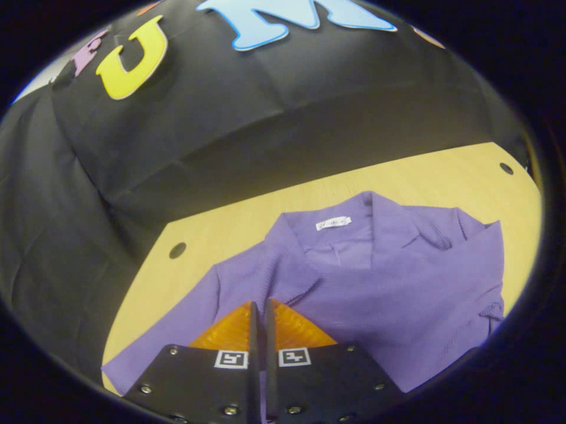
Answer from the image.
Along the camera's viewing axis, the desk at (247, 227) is 0.36 m out.
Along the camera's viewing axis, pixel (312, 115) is 0.30 m out.
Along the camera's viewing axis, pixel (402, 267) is 0.17 m out.
